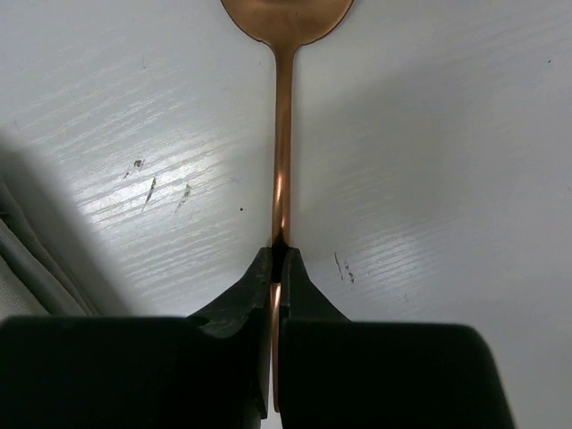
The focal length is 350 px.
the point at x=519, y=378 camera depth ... 17.4 cm
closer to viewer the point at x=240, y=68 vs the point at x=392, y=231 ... the point at x=240, y=68
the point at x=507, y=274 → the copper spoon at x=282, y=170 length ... 11.2 cm
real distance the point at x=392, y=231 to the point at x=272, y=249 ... 5.2 cm
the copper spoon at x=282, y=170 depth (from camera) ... 14.0 cm
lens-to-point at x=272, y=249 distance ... 14.8 cm
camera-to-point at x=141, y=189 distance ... 14.0 cm
